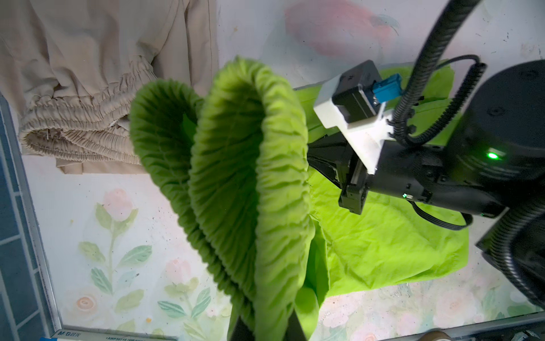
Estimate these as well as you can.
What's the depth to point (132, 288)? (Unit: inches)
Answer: 12.2
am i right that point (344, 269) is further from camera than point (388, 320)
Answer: No.
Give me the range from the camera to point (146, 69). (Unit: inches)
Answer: 8.1
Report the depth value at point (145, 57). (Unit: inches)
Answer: 8.4
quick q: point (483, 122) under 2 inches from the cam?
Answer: No.
